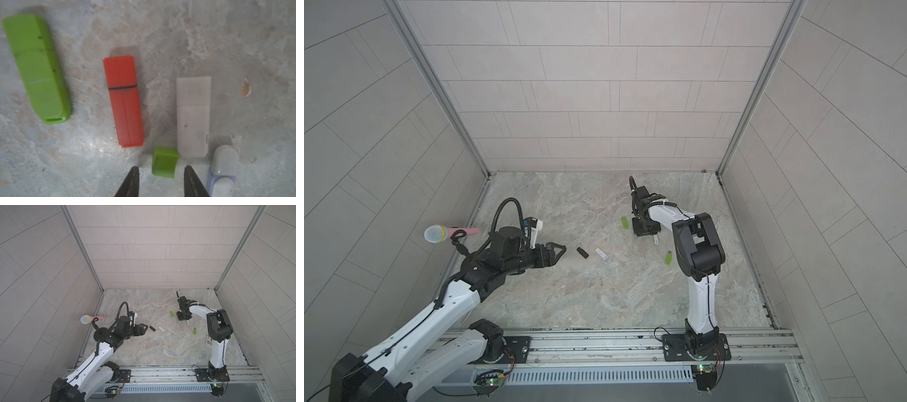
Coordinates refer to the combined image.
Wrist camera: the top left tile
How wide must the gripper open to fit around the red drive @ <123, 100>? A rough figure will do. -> roughly 17 mm
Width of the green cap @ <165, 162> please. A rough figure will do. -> roughly 17 mm
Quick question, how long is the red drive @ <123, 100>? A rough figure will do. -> roughly 55 mm
